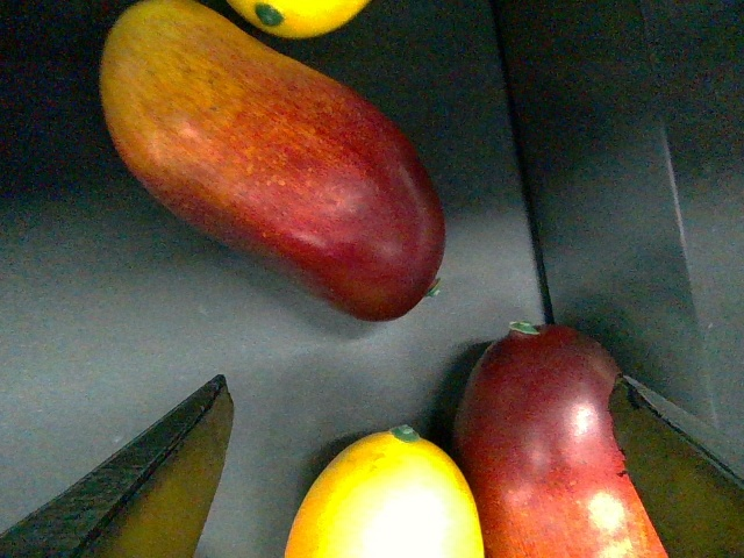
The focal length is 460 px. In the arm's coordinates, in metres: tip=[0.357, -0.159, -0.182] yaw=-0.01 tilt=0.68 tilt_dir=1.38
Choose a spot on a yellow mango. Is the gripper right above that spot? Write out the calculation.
Yellow mango: pixel (390, 501)
Where the gripper would land: (364, 372)
Offset right in the image ≈ 0.000 m
Offset up in the image ≈ -0.032 m
Image right, in the arm's axes = (cos(yaw), sin(yaw)) = (cos(-0.01), sin(-0.01)) = (1.000, -0.010)
Image up, in the arm's axes = (-sin(yaw), cos(yaw)) = (0.010, 1.000)
Move = offset right × image right + offset up × image up = 0.000 × (1.000, -0.010) + (-0.032) × (0.010, 1.000) = (0.000, -0.032) m
Goal = tip + move = (0.357, -0.159) + (0.000, -0.032) = (0.357, -0.191) m
Length of the move = √(0.000² + (-0.032)²) = 0.032 m
Lined up (within 0.02 m)? 0.032 ≥ 0.02, so no
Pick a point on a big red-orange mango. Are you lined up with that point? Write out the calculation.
Big red-orange mango: pixel (280, 162)
Where the gripper would land: (364, 372)
Offset right in the image ≈ -0.031 m
Offset up in the image ≈ 0.055 m
Image right, in the arm's axes = (cos(yaw), sin(yaw)) = (cos(-0.01), sin(-0.01)) = (1.000, -0.010)
Image up, in the arm's axes = (-sin(yaw), cos(yaw)) = (0.010, 1.000)
Move = offset right × image right + offset up × image up = -0.031 × (1.000, -0.010) + 0.055 × (0.010, 1.000) = (-0.030, 0.055) m
Goal = tip + move = (0.357, -0.159) + (-0.030, 0.055) = (0.327, -0.104) m
Length of the move = √((-0.030)² + 0.055²) = 0.063 m
Lined up (within 0.02 m)? 0.063 ≥ 0.02, so no
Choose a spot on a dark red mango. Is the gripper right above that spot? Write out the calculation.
Dark red mango: pixel (546, 443)
Where the gripper would land: (364, 372)
Offset right in the image ≈ 0.045 m
Offset up in the image ≈ -0.018 m
Image right, in the arm's axes = (cos(yaw), sin(yaw)) = (cos(-0.01), sin(-0.01)) = (1.000, -0.010)
Image up, in the arm's axes = (-sin(yaw), cos(yaw)) = (0.010, 1.000)
Move = offset right × image right + offset up × image up = 0.045 × (1.000, -0.010) + (-0.018) × (0.010, 1.000) = (0.045, -0.018) m
Goal = tip + move = (0.357, -0.159) + (0.045, -0.018) = (0.402, -0.177) m
Length of the move = √(0.045² + (-0.018)²) = 0.048 m
Lined up (within 0.02 m)? 0.048 ≥ 0.02, so no
